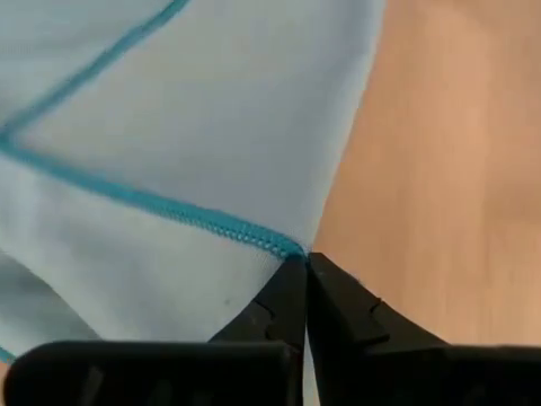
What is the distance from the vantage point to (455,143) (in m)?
0.22

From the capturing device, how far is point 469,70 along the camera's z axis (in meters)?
0.23

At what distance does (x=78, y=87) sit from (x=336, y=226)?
0.502ft

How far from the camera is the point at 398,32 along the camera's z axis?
0.22m

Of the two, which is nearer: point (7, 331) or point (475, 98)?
point (7, 331)

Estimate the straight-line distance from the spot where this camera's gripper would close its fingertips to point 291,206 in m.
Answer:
0.09

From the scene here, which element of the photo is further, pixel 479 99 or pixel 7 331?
pixel 479 99

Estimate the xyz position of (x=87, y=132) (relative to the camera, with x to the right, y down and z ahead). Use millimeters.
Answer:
(-92, -35, 183)

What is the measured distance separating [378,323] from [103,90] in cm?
18.0

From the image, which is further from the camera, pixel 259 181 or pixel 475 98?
pixel 475 98

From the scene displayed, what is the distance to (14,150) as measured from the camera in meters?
0.18

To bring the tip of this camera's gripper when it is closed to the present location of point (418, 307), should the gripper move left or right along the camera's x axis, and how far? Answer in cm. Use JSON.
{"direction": "right", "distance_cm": 7.3}

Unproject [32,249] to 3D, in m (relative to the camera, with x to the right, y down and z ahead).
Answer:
(-0.113, 0.022, 0.171)

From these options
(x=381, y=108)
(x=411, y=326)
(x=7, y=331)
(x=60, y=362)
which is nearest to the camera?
(x=60, y=362)

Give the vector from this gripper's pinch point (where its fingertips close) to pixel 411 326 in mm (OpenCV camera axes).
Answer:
(15, 2, -45)

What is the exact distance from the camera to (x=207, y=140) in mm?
192

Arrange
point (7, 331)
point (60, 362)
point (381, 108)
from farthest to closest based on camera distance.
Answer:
point (381, 108) → point (7, 331) → point (60, 362)

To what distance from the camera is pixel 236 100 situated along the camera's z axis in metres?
0.20

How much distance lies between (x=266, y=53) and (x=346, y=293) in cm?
16.2

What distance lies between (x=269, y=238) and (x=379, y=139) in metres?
0.09

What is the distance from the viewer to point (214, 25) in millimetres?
200

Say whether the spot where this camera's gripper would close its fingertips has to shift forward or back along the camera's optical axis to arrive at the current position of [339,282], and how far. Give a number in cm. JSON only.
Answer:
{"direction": "back", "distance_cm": 2.6}

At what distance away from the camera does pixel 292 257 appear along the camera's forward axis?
103 millimetres

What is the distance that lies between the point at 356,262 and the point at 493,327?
92 mm

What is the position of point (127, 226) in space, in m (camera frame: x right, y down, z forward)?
(-0.071, 0.012, 0.181)

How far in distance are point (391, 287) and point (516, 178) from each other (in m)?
0.11

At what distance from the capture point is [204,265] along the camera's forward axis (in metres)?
0.18
